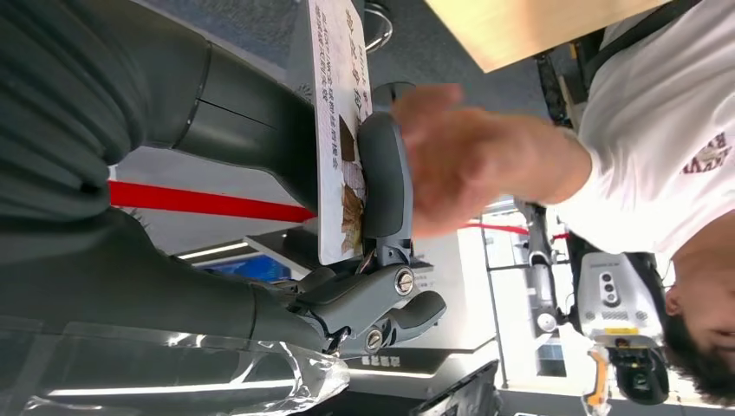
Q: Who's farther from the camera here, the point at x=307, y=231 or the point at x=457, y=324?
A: The point at x=457, y=324.
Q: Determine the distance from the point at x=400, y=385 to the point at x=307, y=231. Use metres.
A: 5.28 m.
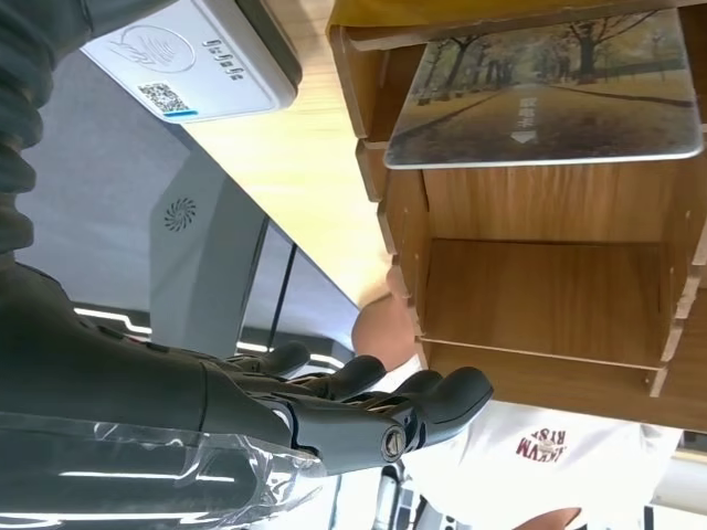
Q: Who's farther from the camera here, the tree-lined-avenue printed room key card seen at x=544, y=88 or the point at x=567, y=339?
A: The point at x=567, y=339.
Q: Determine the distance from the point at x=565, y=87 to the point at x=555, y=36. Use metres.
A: 0.02 m.
